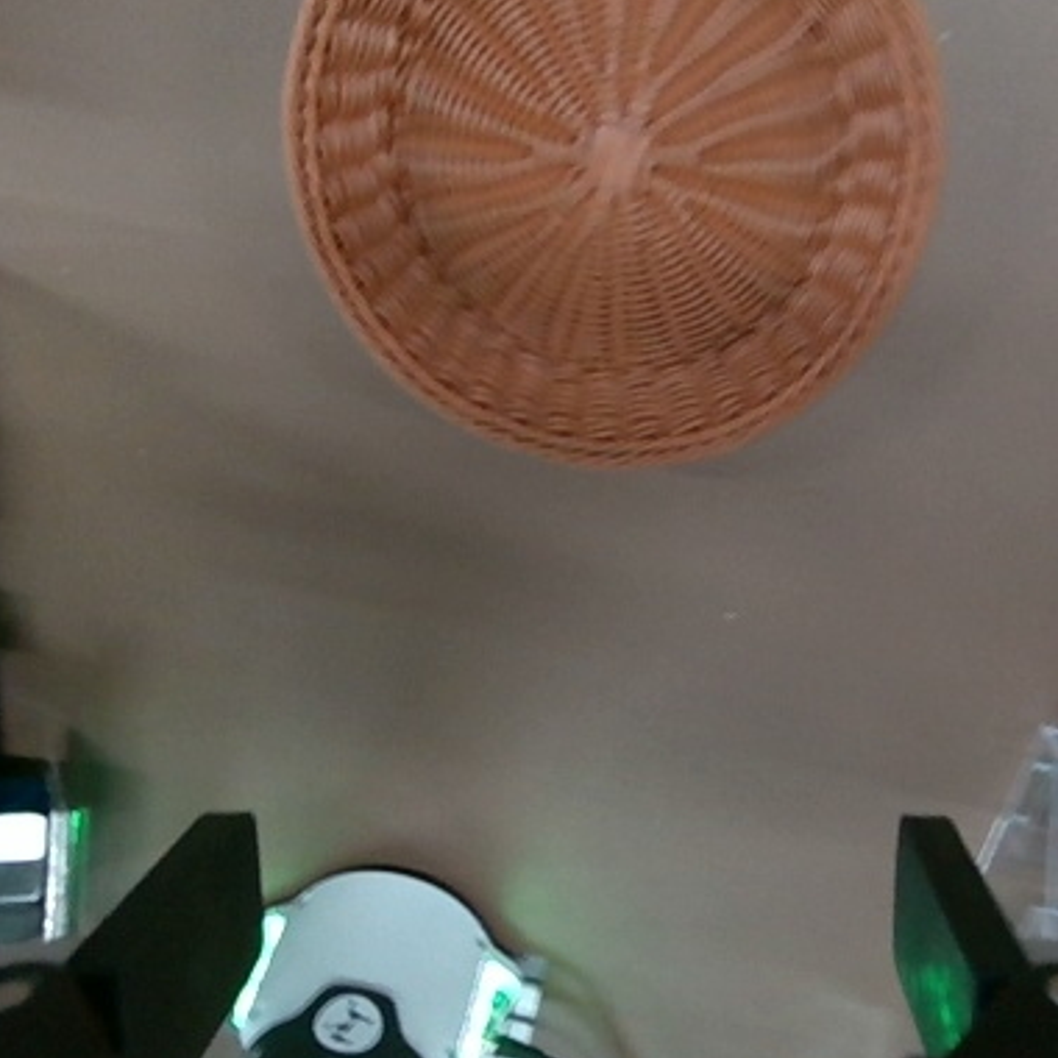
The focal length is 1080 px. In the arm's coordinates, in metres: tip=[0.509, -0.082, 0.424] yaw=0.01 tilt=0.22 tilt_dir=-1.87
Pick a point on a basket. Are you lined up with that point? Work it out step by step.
Basket: at (613, 107)
Where the gripper would land: (690, 292)
Error right in the picture: about -0.036 m
Error up in the picture: about 0.088 m
Picture right, in the arm's axes = (cos(yaw), sin(yaw)) = (cos(0.01), sin(0.01)) = (1.000, 0.010)
Picture up, in the arm's axes = (-sin(yaw), cos(yaw)) = (-0.010, 1.000)
Move = error right * picture right + error up * picture up = -0.036 * (1.000, 0.010) + 0.088 * (-0.010, 1.000) = (-0.037, 0.088) m
Goal = tip + move = (0.509, -0.082) + (-0.037, 0.088) = (0.472, 0.006) m
Distance to move = sqrt((-0.037)^2 + 0.088^2) = 0.095 m
Lined up (within 0.02 m)? 0.095 >= 0.02, so no
